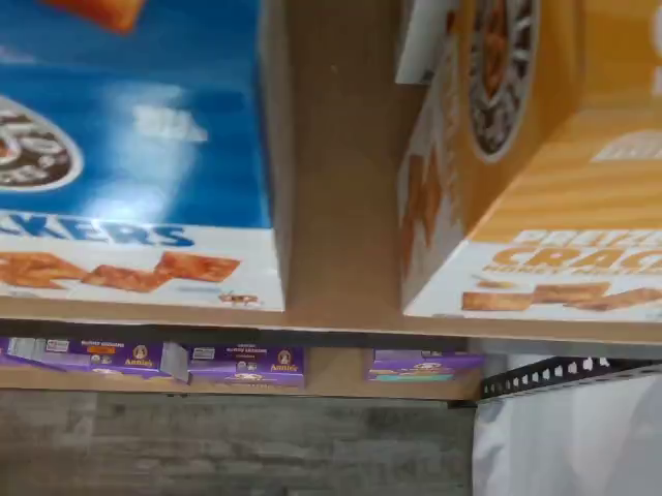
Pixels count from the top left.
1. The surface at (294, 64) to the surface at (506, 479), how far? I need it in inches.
30.1 in.
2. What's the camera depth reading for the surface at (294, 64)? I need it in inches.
13.6 in.
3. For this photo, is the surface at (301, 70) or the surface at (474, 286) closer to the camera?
The surface at (474, 286).
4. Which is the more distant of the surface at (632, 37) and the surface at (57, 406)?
The surface at (57, 406).
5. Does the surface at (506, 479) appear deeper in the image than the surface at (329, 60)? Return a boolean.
True
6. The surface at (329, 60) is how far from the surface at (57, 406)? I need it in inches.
33.5 in.
